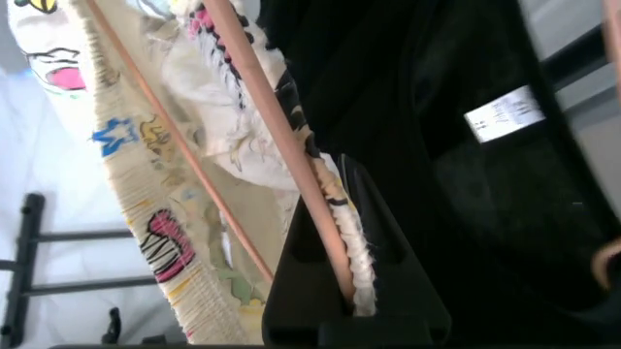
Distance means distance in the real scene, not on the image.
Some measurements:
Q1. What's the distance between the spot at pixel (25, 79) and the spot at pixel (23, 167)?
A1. 12.0 inches

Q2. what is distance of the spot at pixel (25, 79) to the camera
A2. 40.3 inches

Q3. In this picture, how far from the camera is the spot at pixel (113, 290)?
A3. 36.3 inches

